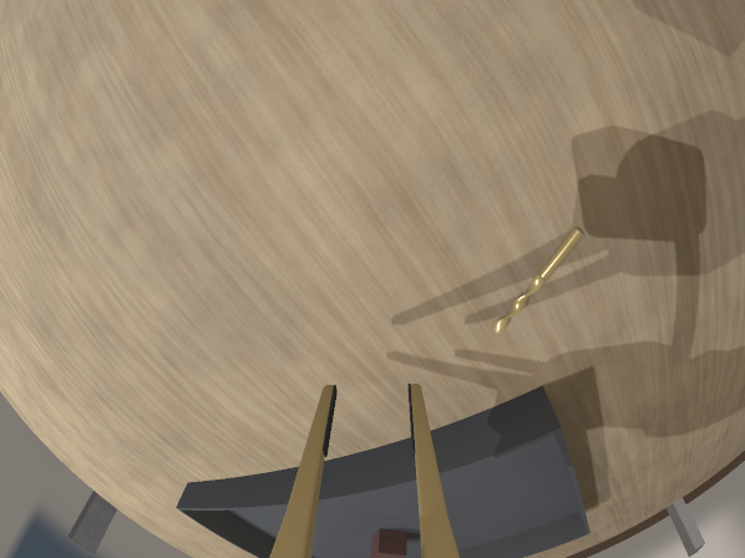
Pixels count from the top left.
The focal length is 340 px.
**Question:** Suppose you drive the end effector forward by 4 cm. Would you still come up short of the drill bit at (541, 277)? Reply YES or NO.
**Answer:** NO

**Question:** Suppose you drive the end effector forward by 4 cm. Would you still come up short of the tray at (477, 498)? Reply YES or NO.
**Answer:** NO

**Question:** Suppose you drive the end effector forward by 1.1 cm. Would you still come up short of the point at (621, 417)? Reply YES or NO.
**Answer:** YES

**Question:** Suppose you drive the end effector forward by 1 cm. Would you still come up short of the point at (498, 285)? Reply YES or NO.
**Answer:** YES

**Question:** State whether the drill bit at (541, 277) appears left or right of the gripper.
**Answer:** Right

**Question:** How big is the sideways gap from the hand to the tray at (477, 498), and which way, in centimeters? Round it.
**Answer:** Right by 7 cm

